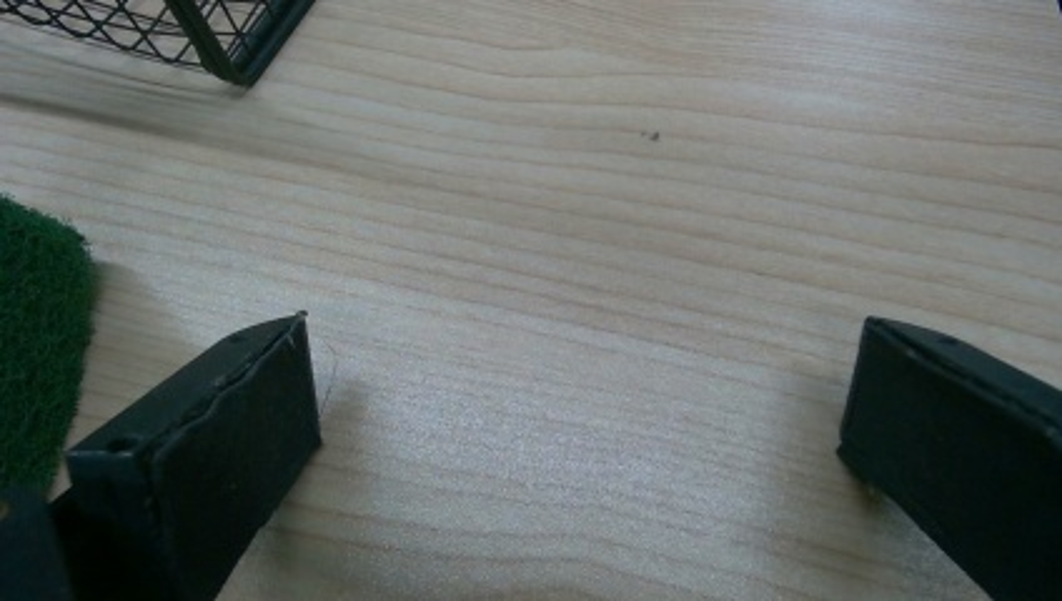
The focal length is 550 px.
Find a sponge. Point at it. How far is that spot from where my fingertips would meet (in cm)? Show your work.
Where the fingertips would meet: at (573, 331), depth ≈ 11.2 cm
Sponge: at (46, 264), depth ≈ 9.7 cm
Forward = object depth − fingertip depth = 9.7 − 11.2 = -1.5 cm
Right of the fingertips ≈ -9.6 cm
Down from the fingertips ≈ -1.3 cm
Total distance = √(forward² + right² + down²) = √((-1.5)² + (-9.6)² + (-1.3)²) = 9.8 cm
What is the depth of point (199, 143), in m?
0.13
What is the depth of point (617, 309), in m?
0.11
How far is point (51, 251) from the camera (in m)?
0.10
